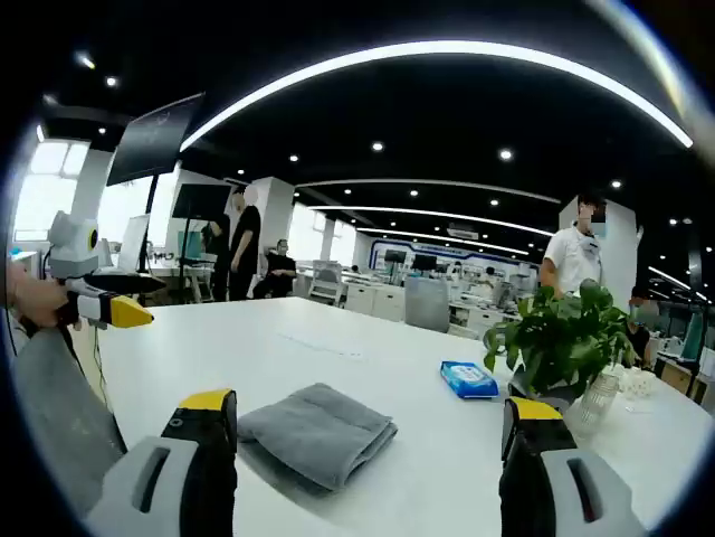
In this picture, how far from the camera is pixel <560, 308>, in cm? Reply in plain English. Looking through the camera, pixel <560, 308> is about 35.8cm away.
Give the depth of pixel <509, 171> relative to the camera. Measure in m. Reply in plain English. The distance between the lens and pixel <509, 171> is 2.746m.
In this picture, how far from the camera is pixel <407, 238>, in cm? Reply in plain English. The camera sees pixel <407, 238> at a depth of 540.4cm.
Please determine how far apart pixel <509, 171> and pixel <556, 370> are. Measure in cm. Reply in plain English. From pixel <509, 171> to pixel <556, 370> it is 353.3cm.
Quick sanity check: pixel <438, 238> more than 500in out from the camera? no
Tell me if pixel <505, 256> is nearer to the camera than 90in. no
